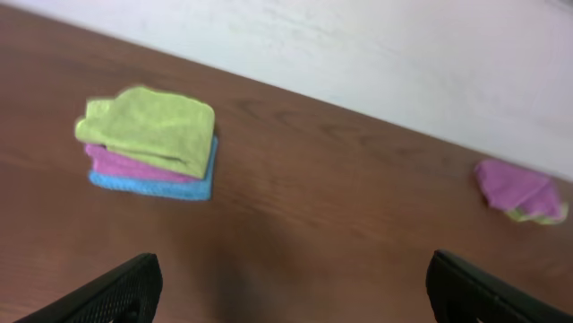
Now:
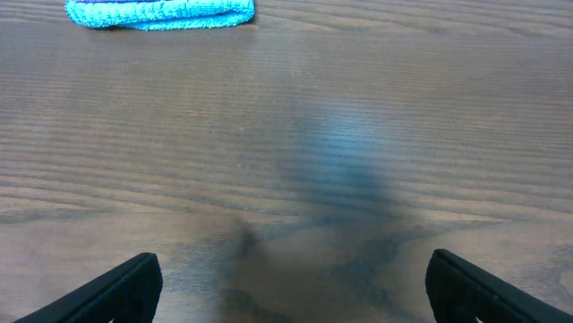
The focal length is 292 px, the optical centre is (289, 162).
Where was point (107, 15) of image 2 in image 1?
[116, 185]
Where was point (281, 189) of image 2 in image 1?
out of view
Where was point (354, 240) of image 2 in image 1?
out of view
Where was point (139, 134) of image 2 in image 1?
hidden
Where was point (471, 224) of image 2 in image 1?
out of view
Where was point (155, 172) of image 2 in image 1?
hidden
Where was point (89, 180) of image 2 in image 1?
hidden
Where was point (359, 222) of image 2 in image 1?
out of view
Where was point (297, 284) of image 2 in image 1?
out of view
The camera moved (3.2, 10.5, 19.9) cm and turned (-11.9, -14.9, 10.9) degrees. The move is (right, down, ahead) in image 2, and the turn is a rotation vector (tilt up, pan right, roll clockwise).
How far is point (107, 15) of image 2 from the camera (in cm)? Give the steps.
In image 1: (116, 185)
Lens distortion: small
Without the rotation = (116, 185) rotated by (11.9, 14.9, -10.9) degrees = (208, 147)
Shift in y = 147 - 15 = 132 px
Pixels from centre = 147 - 162 = -15 px
Depth = (focal length × move down - pixels from centre × move ahead) / shift = (292 × 10.5 - (-15) × 19.9) / 132 = (3066 - (-298.5)) / 132 = 3364.5 / 132 = 25.5 cm
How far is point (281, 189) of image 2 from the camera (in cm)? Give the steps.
In image 1: out of view, so can't triangulate
Depth ≈ 19.3 cm
